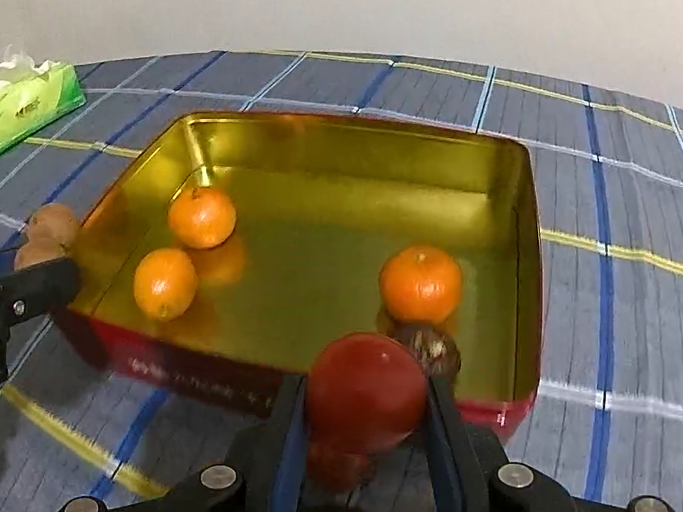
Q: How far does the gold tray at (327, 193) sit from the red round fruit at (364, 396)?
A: Approx. 22 centimetres
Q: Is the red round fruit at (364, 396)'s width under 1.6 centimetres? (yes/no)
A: No
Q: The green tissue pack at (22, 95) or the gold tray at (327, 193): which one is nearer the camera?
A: The gold tray
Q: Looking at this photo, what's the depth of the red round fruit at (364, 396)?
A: Approx. 10 centimetres
